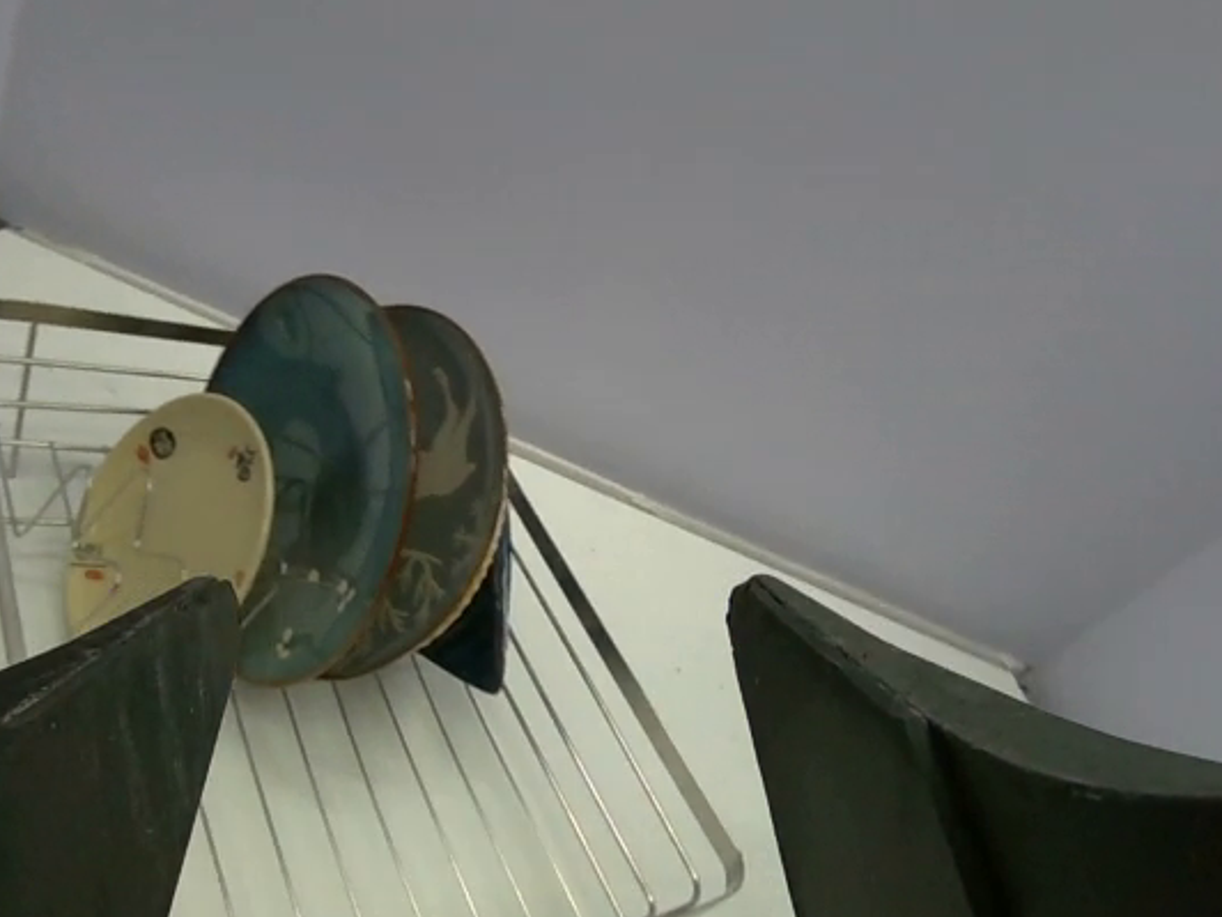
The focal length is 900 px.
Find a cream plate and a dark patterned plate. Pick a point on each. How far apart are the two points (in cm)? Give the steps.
Cream plate: at (178, 502), depth ≈ 45.8 cm
Dark patterned plate: at (311, 364), depth ≈ 45.6 cm
Difference across the image ≈ 9.8 cm
Depth difference = 45.8 - 45.6 = 0.2 cm
Straight-line distance = √(difference across the image² + depth difference²) = √(9.8² + 0.2²) = 9.8 cm
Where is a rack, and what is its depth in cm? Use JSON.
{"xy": [416, 844], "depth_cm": 48.3}
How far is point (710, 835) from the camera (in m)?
0.456
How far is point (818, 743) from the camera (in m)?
0.109
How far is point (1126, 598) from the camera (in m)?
0.989
